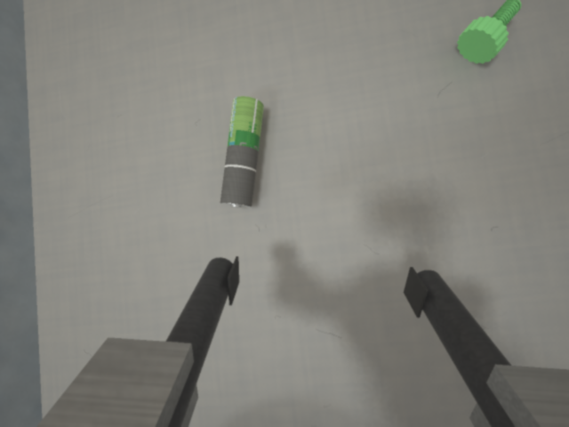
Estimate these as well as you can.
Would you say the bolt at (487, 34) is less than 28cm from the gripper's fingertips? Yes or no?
Yes.
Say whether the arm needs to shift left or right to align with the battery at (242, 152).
Left.
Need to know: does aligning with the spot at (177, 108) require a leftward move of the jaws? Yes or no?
Yes.
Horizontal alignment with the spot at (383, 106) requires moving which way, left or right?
Right.
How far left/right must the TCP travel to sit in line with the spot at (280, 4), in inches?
Left by 1.0in.
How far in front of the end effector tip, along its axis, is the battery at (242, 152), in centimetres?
About 7.2cm.
